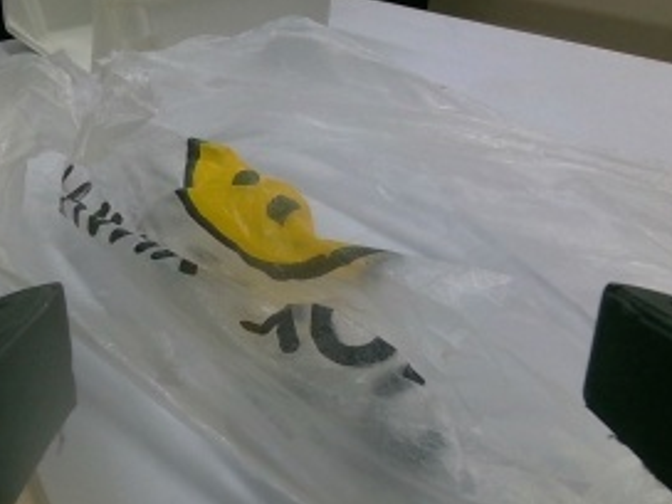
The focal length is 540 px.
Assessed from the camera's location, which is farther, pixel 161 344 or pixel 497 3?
pixel 497 3

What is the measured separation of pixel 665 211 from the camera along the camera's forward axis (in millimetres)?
277

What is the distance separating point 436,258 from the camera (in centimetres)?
24.8

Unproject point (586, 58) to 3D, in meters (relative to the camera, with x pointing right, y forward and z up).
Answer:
(0.201, 0.460, 0.156)

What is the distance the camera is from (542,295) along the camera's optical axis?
0.742 ft

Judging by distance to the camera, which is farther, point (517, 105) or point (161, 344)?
point (517, 105)

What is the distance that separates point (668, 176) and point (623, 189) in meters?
0.031

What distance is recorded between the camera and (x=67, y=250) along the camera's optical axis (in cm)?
24.1

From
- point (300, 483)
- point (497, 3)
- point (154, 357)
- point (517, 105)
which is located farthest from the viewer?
point (497, 3)

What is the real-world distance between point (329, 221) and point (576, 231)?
0.115 meters

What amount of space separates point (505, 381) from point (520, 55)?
1.188 ft

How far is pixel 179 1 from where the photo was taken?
32.8cm

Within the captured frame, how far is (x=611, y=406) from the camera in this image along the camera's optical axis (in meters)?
0.090

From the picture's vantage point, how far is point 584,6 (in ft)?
4.916

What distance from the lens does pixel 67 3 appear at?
1.747 feet

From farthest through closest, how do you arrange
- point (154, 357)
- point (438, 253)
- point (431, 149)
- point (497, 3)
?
point (497, 3)
point (431, 149)
point (438, 253)
point (154, 357)

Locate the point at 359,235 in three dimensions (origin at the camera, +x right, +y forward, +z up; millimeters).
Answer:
(11, 262, 8)

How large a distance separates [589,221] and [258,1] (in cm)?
25.6

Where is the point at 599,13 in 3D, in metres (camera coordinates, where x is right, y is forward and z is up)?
(0.674, 1.478, 0.616)

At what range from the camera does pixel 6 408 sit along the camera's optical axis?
0.064 meters

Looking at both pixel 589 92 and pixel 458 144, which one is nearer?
pixel 458 144

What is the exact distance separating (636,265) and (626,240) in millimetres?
18

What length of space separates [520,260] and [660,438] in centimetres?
16.9
